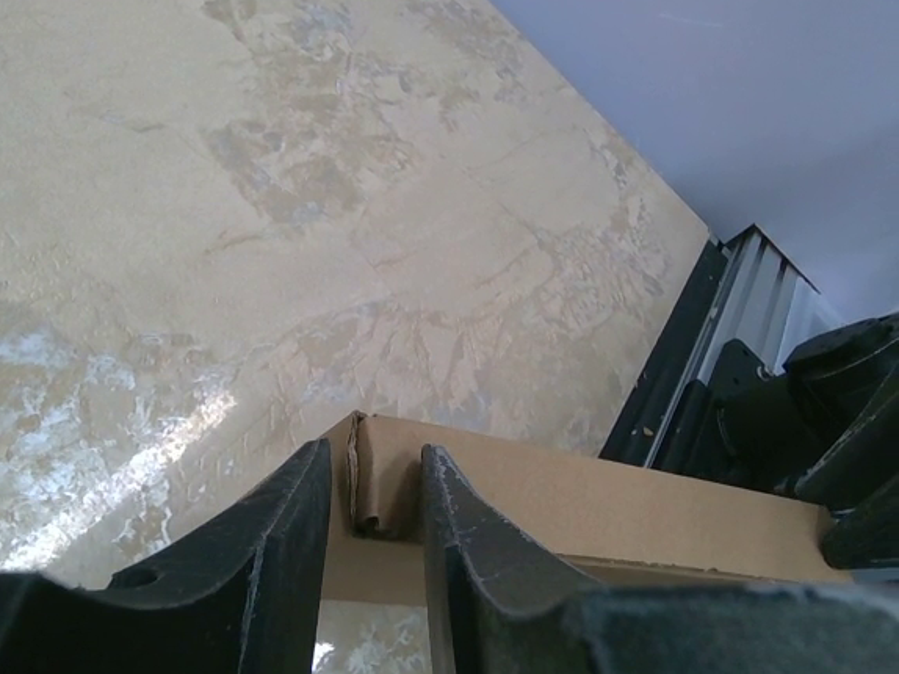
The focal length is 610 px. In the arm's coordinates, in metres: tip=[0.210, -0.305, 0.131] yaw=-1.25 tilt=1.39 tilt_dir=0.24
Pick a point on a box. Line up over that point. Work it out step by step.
Box: pixel (636, 525)
Spot straight below the gripper: (374, 458)
Gap right in the image ≈ 0.082 m
Gap up in the image ≈ -0.007 m
Image right, in the arm's axes = (cos(yaw), sin(yaw)) = (cos(-1.25), sin(-1.25)) = (0.315, -0.949)
Image up, in the arm's axes = (-sin(yaw), cos(yaw)) = (0.949, 0.315)
Move = gap right × image right + gap up × image up = 0.082 × (0.315, -0.949) + (-0.007) × (0.949, 0.315) = (0.019, -0.080) m
Target = tip + move = (0.210, -0.305) + (0.019, -0.080) = (0.229, -0.385) m
Length of the move = √(0.019² + (-0.080)²) = 0.082 m
Already lined up (within 0.02 m)? 0.082 ≥ 0.02, so no
